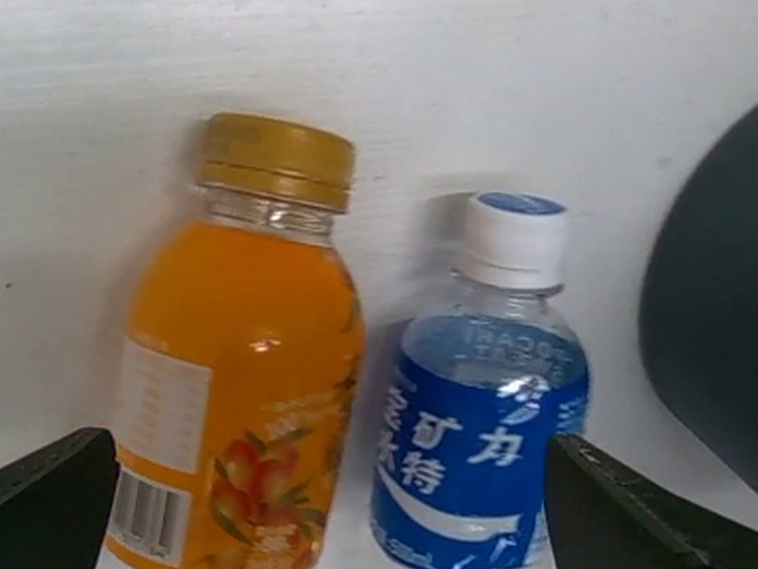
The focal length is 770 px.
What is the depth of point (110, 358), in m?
0.234
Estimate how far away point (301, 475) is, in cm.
18.9
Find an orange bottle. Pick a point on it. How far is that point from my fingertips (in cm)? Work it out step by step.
Where the fingertips would meet: pixel (324, 449), depth ≈ 14.9 cm
Orange bottle: pixel (242, 354), depth ≈ 17.8 cm
Forward = object depth - fingertip depth = 17.8 - 14.9 = 2.9 cm
Right of the fingertips ≈ -2.0 cm
Down from the fingertips ≈ -1.9 cm
Distance = √(forward² + right² + down²) = √(2.9² + (-2.0)² + (-1.9)²) = 4.0 cm
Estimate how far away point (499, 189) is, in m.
0.245
